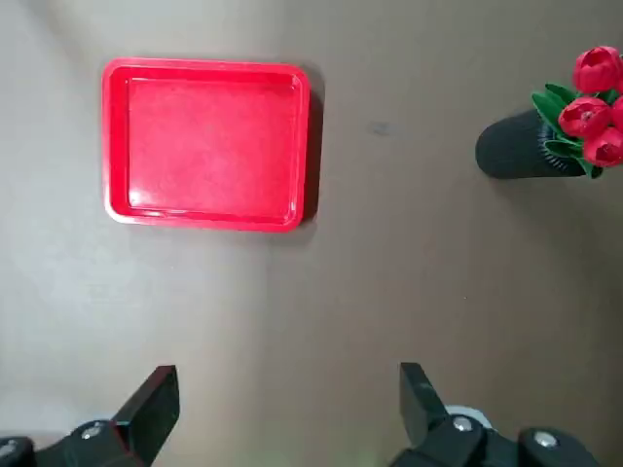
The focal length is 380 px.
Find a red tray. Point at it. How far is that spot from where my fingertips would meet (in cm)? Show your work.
Where the fingertips would meet: pixel (292, 367), depth ≈ 15.6 cm
Red tray: pixel (207, 144), depth ≈ 63.1 cm
Forward = object depth − fingertip depth = 63.1 − 15.6 = 47.5 cm
Right of the fingertips ≈ -16.8 cm
Down from the fingertips ≈ -20.7 cm
Distance = √(forward² + right² + down²) = √(47.5² + (-16.8)² + (-20.7)²) = 54.5 cm
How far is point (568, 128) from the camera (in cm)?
32.3
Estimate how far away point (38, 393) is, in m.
0.698
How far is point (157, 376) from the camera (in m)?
0.126
